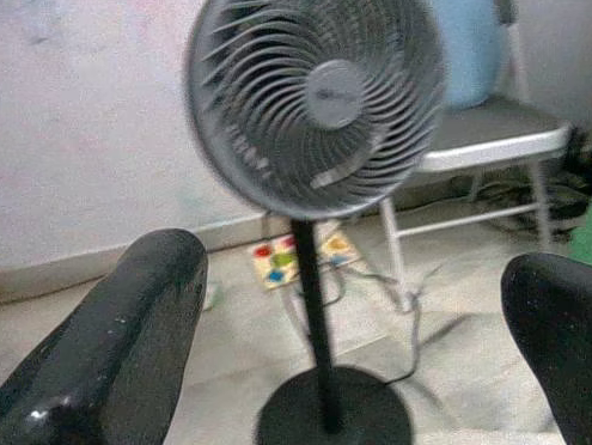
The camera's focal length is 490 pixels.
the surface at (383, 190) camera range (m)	0.51
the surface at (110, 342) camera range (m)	0.06
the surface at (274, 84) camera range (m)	0.45
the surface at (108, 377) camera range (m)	0.06
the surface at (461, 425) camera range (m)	0.85
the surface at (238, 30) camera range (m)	0.42
